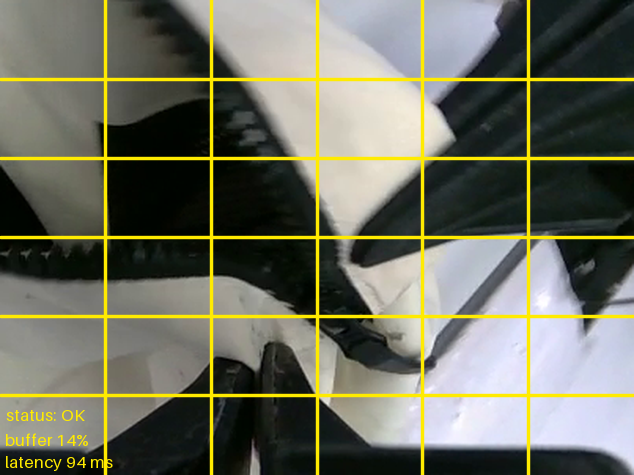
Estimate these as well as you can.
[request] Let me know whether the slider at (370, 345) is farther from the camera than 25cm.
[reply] No
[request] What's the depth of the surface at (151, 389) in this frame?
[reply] About 30.7cm
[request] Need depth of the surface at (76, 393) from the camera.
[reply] About 28.8cm
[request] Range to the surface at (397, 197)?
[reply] About 12.8cm
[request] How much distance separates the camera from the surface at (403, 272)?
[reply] About 14.6cm
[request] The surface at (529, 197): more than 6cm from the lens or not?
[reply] Yes
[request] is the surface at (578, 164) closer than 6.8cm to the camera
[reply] No
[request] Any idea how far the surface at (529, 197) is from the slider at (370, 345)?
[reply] About 5.4cm
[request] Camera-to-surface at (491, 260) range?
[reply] About 48.8cm
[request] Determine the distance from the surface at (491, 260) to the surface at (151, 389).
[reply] About 29.1cm
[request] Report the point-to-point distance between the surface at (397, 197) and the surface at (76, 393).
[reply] About 22.4cm
